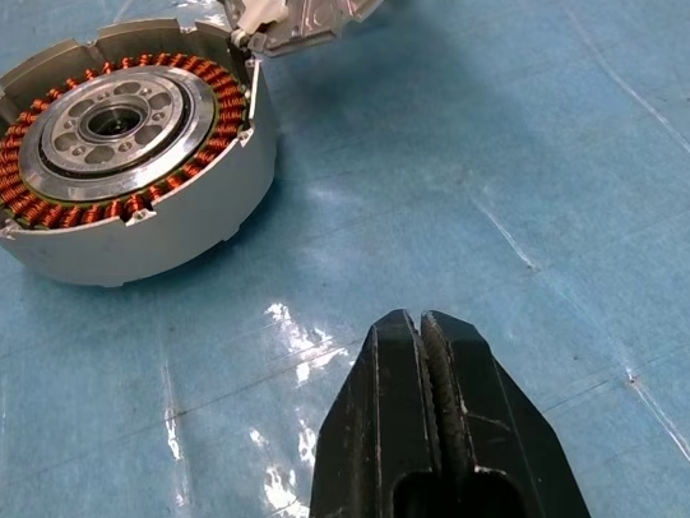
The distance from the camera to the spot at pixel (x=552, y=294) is 13.6 cm.
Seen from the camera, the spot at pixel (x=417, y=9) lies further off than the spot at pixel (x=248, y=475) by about 10.2 cm.
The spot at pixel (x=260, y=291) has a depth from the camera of 14.7 cm.
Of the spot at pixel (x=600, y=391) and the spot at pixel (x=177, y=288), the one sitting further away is the spot at pixel (x=177, y=288).
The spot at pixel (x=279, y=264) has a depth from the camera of 15.1 cm.
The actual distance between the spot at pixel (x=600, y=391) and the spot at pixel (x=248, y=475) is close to 8.8 cm.
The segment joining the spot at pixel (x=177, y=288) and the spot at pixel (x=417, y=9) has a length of 15.9 cm.
